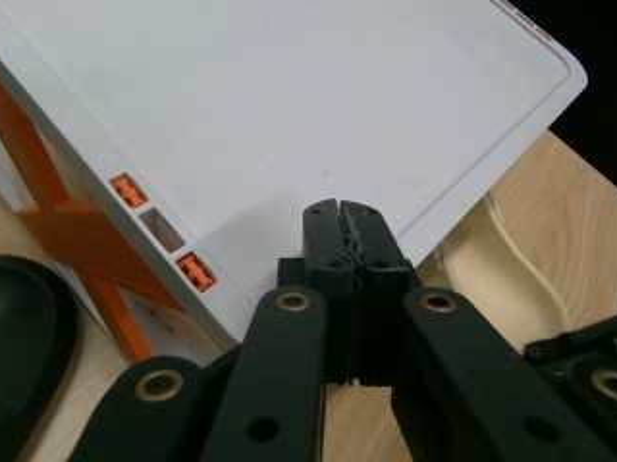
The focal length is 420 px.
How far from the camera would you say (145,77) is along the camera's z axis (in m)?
0.122

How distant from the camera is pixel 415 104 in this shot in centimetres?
15.8

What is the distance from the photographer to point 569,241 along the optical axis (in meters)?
0.427

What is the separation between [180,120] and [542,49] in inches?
7.64

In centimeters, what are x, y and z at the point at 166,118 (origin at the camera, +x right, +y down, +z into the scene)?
(-4.0, -3.2, 11.8)

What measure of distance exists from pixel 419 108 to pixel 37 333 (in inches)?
8.25

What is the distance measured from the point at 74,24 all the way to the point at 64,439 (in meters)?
0.198

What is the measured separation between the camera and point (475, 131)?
161mm

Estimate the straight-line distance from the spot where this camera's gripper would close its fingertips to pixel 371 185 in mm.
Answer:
28

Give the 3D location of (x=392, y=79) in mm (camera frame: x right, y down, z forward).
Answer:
(32, -58, 162)

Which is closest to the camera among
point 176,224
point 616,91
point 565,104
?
point 176,224

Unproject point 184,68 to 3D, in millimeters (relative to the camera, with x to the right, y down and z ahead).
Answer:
(-39, -51, 129)

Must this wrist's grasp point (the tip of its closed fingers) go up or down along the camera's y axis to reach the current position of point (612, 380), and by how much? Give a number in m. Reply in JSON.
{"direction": "down", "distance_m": 0.018}

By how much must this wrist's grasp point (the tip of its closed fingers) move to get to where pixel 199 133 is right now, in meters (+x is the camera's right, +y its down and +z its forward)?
(-0.038, -0.030, 0.007)

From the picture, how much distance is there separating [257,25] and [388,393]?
0.236 m

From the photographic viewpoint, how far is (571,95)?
0.658 ft

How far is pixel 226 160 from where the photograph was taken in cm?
11.8

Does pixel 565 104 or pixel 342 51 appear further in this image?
pixel 565 104

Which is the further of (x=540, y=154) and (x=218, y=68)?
(x=540, y=154)

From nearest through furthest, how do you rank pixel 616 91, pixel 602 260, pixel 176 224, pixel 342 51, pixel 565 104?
1. pixel 176 224
2. pixel 342 51
3. pixel 565 104
4. pixel 602 260
5. pixel 616 91

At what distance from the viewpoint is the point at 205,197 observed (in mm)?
109

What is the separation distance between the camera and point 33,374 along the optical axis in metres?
0.198

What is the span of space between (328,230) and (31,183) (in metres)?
0.137

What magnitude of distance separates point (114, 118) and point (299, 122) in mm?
55

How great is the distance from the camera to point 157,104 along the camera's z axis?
0.119 metres

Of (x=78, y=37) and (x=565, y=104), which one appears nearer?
(x=78, y=37)

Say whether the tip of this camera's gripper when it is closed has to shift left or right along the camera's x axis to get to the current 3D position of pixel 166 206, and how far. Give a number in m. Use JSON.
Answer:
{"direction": "left", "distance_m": 0.042}
